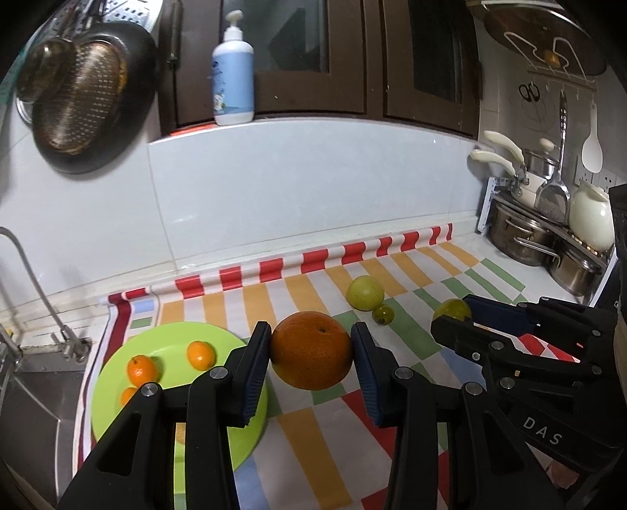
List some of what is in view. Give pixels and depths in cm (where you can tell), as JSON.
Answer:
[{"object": "striped cloth", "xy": [314, 432], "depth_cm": 19.1}, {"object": "green plate", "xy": [118, 392]}]

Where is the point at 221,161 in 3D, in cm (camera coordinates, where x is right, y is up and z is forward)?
(-12.3, 14.5, 29.4)

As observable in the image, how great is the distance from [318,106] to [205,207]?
0.260 metres

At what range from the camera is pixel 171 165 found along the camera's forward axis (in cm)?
26.9

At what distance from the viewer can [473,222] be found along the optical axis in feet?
1.771

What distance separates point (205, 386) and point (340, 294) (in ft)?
1.006

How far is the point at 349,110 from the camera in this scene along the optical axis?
37.6 centimetres

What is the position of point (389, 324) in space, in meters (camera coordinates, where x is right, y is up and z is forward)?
(0.107, -0.079, 0.309)

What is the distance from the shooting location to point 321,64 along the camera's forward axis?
0.315 meters

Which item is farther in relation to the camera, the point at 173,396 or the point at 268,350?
the point at 268,350

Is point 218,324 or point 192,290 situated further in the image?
point 192,290

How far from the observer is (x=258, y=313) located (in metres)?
0.333

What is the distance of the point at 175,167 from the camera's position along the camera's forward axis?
10.74 inches

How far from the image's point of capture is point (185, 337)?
0.272 metres

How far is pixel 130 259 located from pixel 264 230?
9.06 inches

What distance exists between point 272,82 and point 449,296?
46.0 cm

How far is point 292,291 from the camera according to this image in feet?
1.228

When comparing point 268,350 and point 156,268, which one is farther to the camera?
point 156,268
